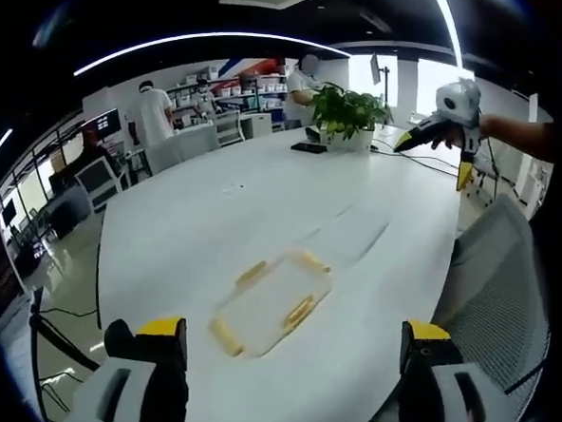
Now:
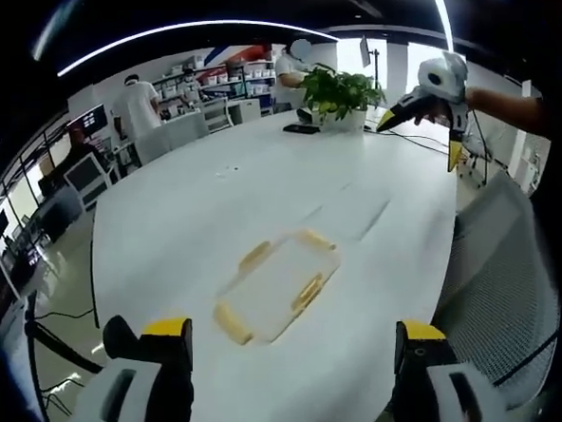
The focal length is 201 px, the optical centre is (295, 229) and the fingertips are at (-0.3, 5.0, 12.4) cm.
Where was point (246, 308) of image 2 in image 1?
[239, 323]
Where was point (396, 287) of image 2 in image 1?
[387, 310]
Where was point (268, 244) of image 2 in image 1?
[264, 264]
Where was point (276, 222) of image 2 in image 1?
[275, 243]
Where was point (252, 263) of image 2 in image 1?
[248, 282]
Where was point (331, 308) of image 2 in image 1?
[320, 328]
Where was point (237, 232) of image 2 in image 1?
[237, 250]
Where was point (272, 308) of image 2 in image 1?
[264, 325]
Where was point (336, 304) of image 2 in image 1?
[325, 325]
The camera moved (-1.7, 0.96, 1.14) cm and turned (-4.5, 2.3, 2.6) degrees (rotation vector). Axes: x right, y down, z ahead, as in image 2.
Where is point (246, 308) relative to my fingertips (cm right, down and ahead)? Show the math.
Same point in image 1: (239, 323)
Lens distortion: too large to triangulate
Depth ≈ 25.2 cm
Right of the camera ≈ -6.6 cm
Down from the camera ≈ 10.6 cm
From the fingertips = (right, down, depth) − fingertips = (-6.6, 10.6, 25.2) − (-0.3, 5.0, 12.4) = (-6.3, 5.6, 12.8) cm
If I closed now, would that point be between the fingertips? no
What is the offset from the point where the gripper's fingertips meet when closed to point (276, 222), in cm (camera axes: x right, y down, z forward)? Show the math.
Same point in image 1: (275, 243)
Lens distortion: small
Corrected for the turn = (275, 243) rotated by (4.5, -2.3, -2.6) degrees = (267, 228)
Parallax in x = 267 − 276 = -9 px, too small to triangulate
Depth ≈ 37.6 cm
Right of the camera = (x − centre x) × depth ÷ focal length = (276 − 295) × 37.6 ÷ 201 = -3.6 cm
Down from the camera = (y − centre y) × depth ÷ focal length = (222 − 229) × 37.6 ÷ 201 = -1.3 cm
From the fingertips = (right, down, depth) − fingertips = (-3.6, -1.3, 37.6) − (-0.3, 5.0, 12.4) = (-3.3, -6.3, 25.2) cm
If I closed now, would that point be between the fingertips? no
